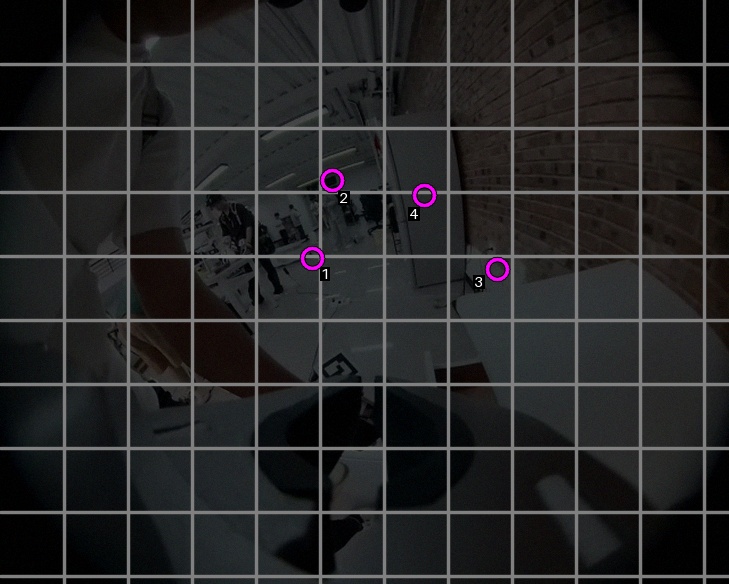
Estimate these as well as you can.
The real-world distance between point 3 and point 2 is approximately 4.45m.
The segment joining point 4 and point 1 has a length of 2.91m.
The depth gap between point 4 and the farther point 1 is 2.43m.
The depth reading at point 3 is 0.94m.
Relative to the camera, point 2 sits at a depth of 3.99m.
